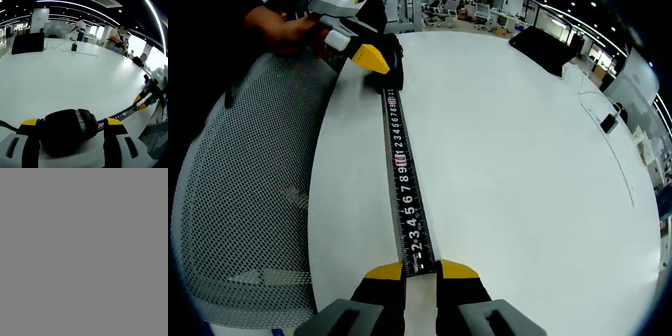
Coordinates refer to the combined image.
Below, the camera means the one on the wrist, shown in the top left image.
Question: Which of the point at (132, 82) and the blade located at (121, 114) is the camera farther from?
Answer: The point at (132, 82).

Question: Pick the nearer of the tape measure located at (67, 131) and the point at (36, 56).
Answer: The tape measure located at (67, 131).

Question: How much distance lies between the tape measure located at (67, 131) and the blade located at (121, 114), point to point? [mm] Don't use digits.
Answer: One hundred ninety-nine millimetres.

